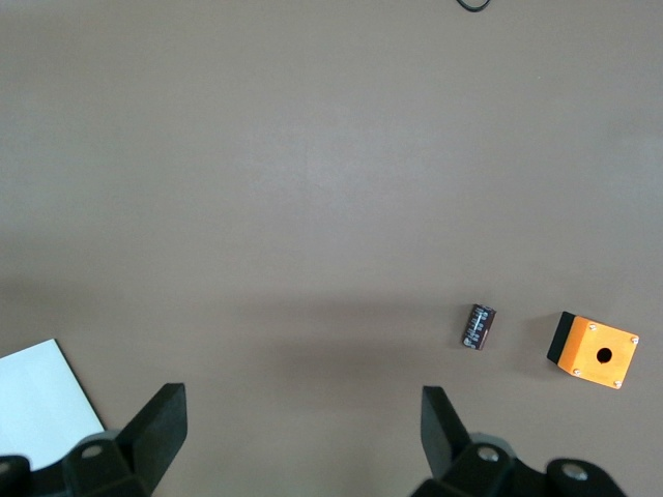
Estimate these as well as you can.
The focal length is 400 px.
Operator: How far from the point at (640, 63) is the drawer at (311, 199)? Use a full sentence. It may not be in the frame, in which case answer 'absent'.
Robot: absent
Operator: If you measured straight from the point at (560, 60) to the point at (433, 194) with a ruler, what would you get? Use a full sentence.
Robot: The distance separating the point at (560, 60) and the point at (433, 194) is roughly 25.9 centimetres.
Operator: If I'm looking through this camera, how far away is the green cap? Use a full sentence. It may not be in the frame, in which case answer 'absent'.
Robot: absent
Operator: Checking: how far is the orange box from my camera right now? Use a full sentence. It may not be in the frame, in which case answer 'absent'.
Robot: The range from the camera to the orange box is 53.6 centimetres.
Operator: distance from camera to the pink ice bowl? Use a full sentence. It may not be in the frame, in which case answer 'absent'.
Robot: absent
